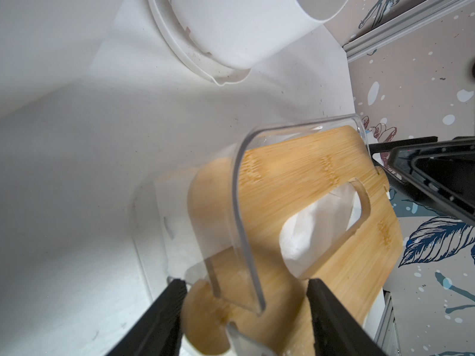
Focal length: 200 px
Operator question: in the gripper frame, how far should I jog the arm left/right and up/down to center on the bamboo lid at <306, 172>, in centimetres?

Move 3.5cm right and 3.4cm up.

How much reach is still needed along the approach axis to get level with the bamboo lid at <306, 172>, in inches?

Looks like 1.8in.

